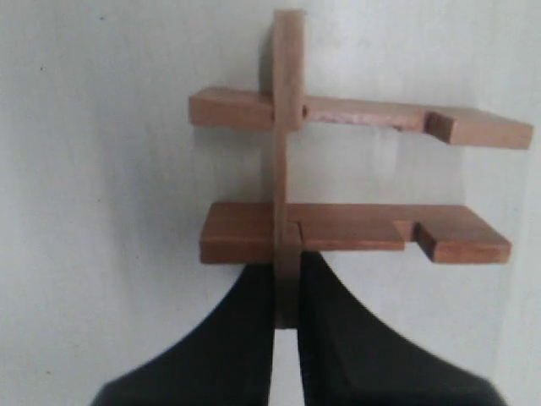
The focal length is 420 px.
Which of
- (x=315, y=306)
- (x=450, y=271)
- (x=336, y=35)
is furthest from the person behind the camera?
(x=450, y=271)

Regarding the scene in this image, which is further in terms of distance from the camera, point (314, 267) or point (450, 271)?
point (450, 271)

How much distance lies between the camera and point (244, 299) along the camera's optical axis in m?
0.088

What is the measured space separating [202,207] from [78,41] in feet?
0.176

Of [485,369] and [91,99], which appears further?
[485,369]

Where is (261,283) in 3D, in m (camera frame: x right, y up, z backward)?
(-0.002, -0.022, -0.096)

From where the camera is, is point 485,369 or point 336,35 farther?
point 485,369

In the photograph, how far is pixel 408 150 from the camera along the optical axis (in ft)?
0.386

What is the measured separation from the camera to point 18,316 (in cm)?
13.1

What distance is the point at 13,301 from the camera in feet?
0.423

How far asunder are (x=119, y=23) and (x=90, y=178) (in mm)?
43

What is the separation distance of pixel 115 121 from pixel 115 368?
0.269ft

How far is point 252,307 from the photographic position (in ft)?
0.277

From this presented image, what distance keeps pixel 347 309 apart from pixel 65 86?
8.9 centimetres

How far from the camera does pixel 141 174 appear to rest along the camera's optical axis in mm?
117

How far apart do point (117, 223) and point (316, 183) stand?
0.193ft

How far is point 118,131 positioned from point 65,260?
0.142 feet

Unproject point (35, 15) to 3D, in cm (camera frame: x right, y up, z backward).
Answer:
(-5.8, 4.2, -10.4)

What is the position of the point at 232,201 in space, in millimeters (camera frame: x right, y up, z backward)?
(-11, -5, -121)

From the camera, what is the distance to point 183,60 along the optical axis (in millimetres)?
108

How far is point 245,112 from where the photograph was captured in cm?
9.3

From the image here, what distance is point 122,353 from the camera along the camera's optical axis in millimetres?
136

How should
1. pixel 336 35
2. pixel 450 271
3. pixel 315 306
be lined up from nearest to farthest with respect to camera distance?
pixel 315 306 < pixel 336 35 < pixel 450 271
